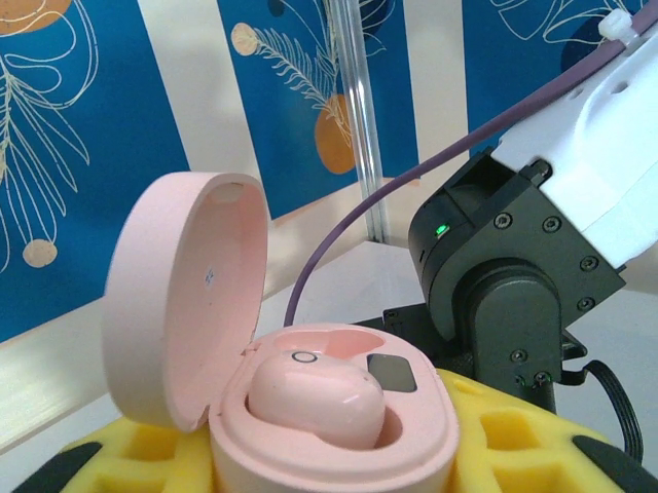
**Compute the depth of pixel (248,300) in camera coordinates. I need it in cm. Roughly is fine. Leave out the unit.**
10

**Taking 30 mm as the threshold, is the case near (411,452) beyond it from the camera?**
Yes.

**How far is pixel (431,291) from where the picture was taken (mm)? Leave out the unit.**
156

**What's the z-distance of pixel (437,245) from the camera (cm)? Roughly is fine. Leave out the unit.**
16

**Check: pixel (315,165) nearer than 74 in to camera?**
Yes.

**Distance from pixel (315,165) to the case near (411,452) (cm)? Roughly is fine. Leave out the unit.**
79

